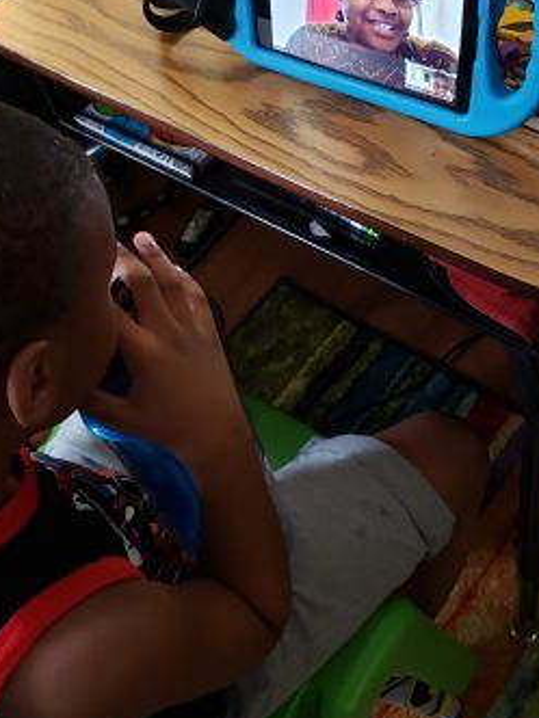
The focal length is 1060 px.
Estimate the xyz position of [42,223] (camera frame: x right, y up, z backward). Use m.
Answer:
(-0.13, 0.08, -0.60)

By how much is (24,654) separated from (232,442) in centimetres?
23

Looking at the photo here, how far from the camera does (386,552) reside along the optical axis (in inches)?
36.9

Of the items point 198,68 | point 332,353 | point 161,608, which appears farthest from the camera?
point 332,353

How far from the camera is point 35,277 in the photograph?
1.98 feet

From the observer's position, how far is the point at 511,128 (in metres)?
0.82

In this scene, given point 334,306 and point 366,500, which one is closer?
point 366,500

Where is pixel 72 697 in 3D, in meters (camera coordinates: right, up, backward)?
(-0.12, -0.20, -0.64)

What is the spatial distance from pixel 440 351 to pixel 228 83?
756mm

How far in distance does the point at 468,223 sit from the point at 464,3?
0.16 m

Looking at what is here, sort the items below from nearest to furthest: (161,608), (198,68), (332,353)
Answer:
(161,608)
(198,68)
(332,353)

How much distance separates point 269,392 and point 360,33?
789mm

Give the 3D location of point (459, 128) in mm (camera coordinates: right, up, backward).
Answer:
(153, 185, -842)

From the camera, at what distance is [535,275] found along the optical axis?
0.76 meters

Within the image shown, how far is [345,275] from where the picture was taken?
1.67 meters

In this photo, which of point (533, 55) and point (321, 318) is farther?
point (321, 318)

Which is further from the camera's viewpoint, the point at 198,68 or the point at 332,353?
the point at 332,353

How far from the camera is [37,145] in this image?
62 centimetres

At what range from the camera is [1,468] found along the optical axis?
675 millimetres

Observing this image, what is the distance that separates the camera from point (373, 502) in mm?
973

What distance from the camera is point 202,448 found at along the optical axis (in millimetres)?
793

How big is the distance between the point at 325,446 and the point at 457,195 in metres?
0.32

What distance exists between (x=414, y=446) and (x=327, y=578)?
0.72ft
